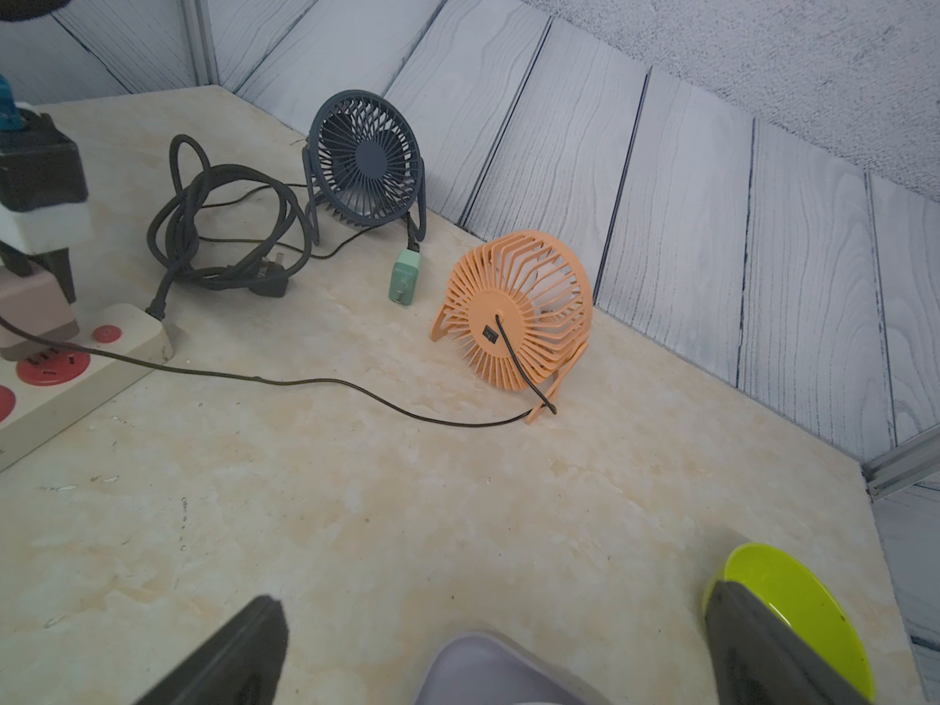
**Please tell me whether the green plug or the orange desk fan is farther from the camera.**
the green plug

**Tell me if the orange desk fan is wider than 9 centimetres.**
yes

**Length of the straight line joining the orange desk fan located at 518,289 and the green plug located at 404,275?**
about 14.2 centimetres

